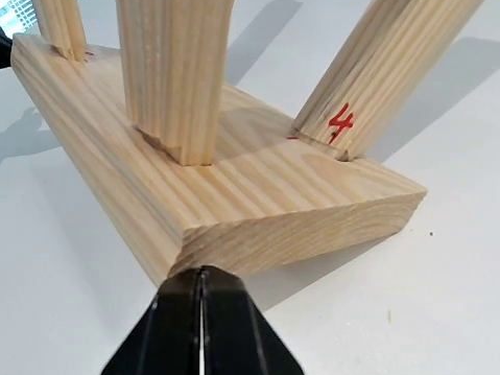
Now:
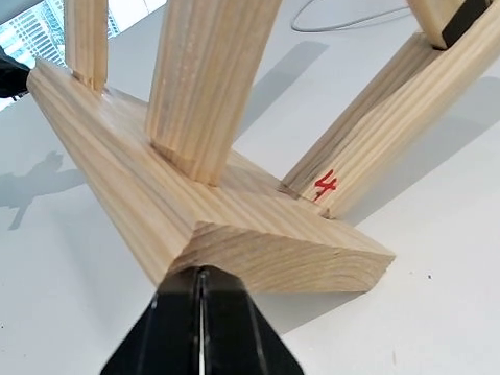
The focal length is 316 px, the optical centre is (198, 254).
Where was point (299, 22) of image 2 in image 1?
out of view
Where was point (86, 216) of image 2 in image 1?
[66, 175]
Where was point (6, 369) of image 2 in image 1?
out of view
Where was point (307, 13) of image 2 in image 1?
out of view
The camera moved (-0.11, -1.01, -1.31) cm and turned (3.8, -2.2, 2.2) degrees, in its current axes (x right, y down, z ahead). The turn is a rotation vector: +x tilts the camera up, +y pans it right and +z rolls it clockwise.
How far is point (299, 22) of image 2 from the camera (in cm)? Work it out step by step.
In image 1: out of view, so can't triangulate
Depth ≈ 39.8 cm
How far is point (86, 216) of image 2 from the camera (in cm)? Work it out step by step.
In image 1: (66, 175)
Lens distortion: small
Without the rotation = (66, 175) rotated by (-3.8, 2.2, -2.2) degrees = (79, 203)
Disparity in y = 203 - 216 = -13 px
Pixels from centre = 203 - 254 = -51 px
Depth = (focal length · move down - pixels from centre · move ahead) / disparity = (316 · (-1.01) - (-51) · (-1.31)) / (-13) = (-319.16 - 66.81) / (-13) = -385.97 / (-13) = 29.7 cm
